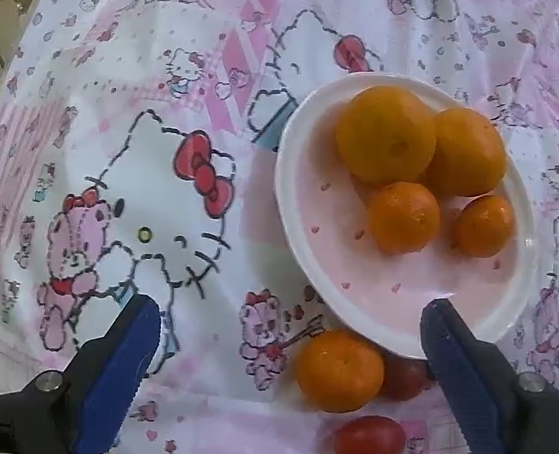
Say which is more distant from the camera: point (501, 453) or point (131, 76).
Point (131, 76), I'd say.
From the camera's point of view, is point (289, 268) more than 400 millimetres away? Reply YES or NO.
NO
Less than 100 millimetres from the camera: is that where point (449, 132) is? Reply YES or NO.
NO
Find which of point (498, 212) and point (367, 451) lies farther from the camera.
Point (498, 212), by depth.
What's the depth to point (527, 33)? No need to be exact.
Depth: 321 millimetres.
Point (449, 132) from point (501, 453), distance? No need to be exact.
About 212 millimetres apart.
